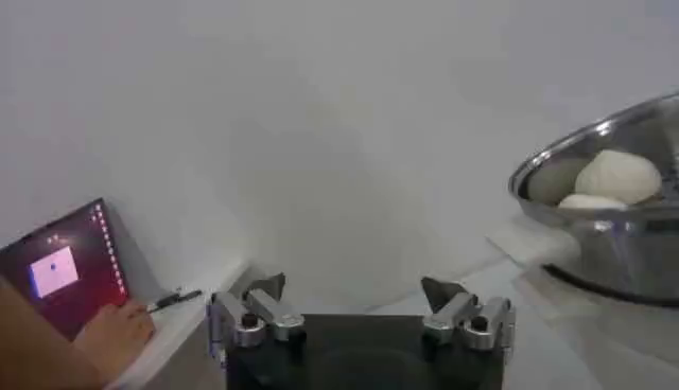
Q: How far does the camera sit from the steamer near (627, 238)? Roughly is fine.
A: 0.23 m
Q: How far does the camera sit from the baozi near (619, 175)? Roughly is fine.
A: 0.36 m
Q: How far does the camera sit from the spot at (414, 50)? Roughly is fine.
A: 0.58 m
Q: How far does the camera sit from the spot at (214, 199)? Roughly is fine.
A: 0.70 m
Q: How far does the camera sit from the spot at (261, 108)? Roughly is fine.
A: 0.64 m
